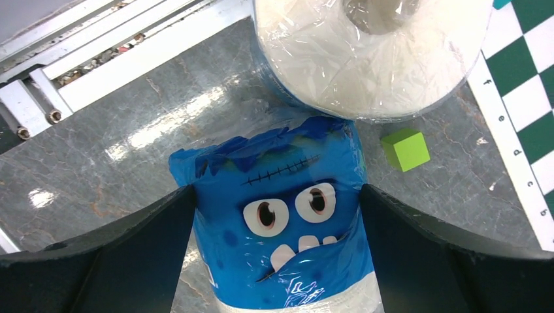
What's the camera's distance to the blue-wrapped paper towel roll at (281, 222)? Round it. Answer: About 0.13 meters from the camera.
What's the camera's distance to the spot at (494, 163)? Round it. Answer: About 0.26 meters from the camera.
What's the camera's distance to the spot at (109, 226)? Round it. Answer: About 0.09 meters from the camera.
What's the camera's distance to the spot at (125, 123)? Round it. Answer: About 0.21 meters from the camera.
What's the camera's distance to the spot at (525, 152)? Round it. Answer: About 0.26 meters from the camera.
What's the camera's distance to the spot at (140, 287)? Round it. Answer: About 0.09 meters from the camera.
